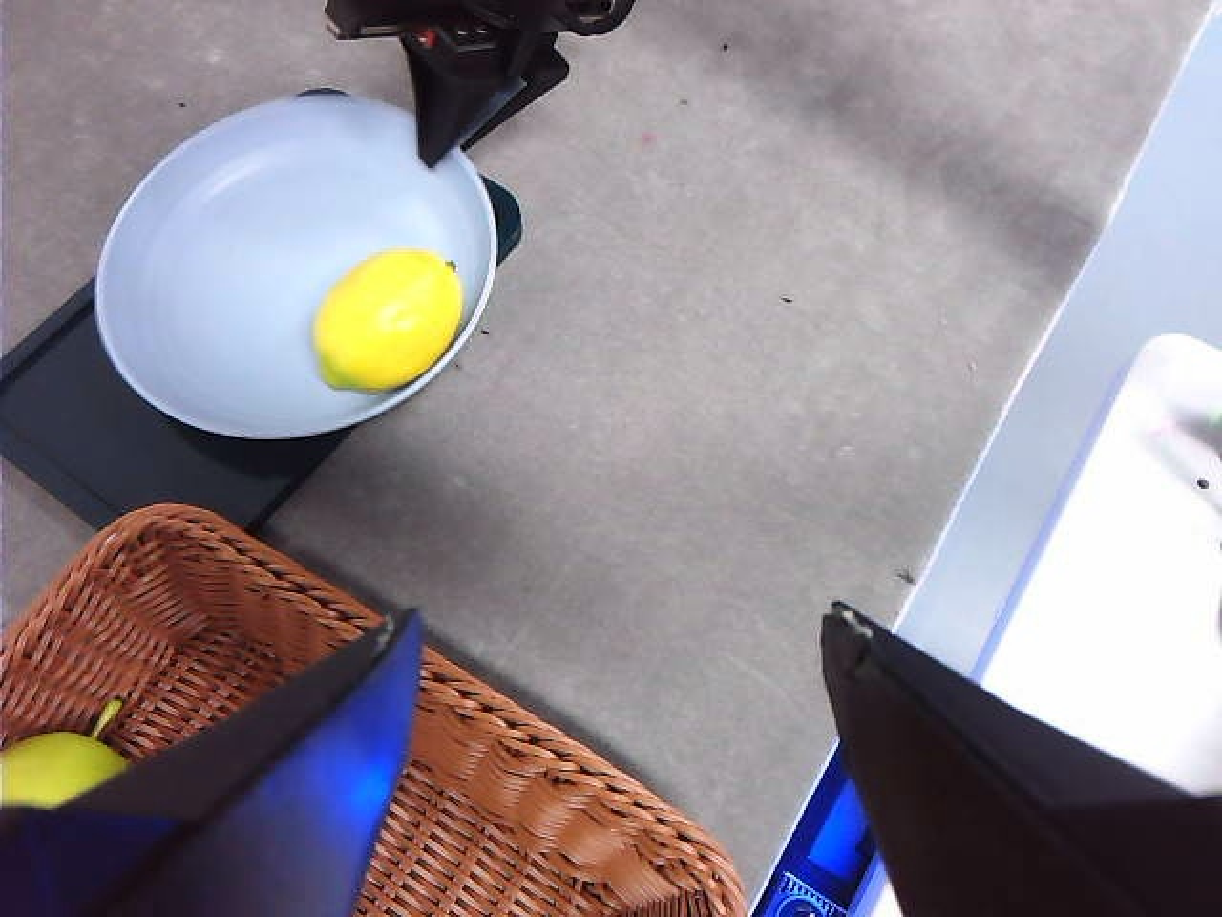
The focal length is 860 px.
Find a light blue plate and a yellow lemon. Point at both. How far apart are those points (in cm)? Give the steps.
Light blue plate: at (209, 230), depth ≈ 47.9 cm
Yellow lemon: at (388, 318), depth ≈ 40.6 cm
Difference across the image ≈ 13.2 cm
Depth difference = 47.9 - 40.6 = 7.3 cm
Distance = √(difference across the image² + depth difference²) = √(13.2² + 7.3²) = 15.1 cm
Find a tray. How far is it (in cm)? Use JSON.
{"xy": [79, 432], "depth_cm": 43.3}
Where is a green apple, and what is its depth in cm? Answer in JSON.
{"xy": [46, 765], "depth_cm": 30.8}
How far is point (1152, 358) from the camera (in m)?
0.47
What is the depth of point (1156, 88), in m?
0.55
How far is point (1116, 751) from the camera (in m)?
0.39
